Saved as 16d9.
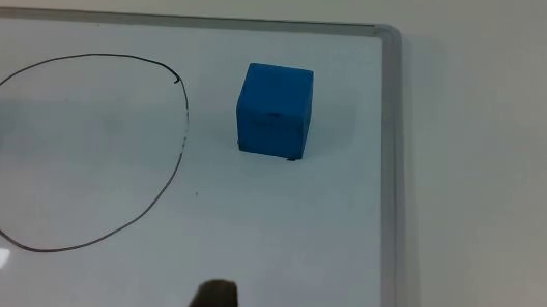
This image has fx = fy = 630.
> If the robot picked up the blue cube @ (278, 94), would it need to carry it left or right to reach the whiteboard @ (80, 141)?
Left.
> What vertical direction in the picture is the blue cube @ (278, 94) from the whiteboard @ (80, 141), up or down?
Up.
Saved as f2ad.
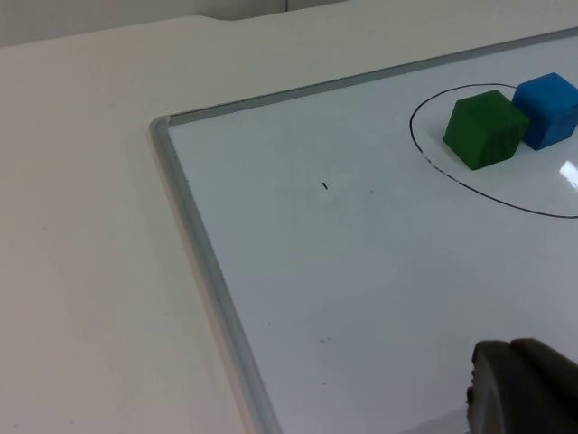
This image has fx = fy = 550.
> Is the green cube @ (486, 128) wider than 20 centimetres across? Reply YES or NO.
NO.
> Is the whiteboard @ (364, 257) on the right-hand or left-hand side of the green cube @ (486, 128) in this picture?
Left.
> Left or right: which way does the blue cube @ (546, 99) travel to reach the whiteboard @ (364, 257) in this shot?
Left.
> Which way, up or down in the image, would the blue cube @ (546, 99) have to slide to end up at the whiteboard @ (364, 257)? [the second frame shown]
Down.
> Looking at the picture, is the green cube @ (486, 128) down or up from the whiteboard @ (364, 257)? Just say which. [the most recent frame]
Up.
